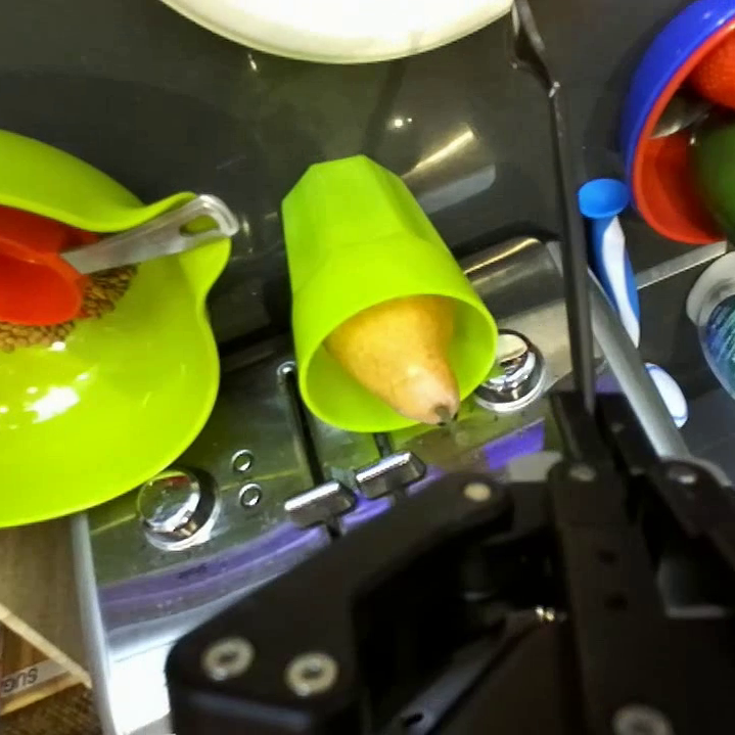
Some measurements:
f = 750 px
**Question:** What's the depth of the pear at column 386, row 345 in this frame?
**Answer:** roughly 292 mm

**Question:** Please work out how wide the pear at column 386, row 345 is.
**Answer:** roughly 43 mm

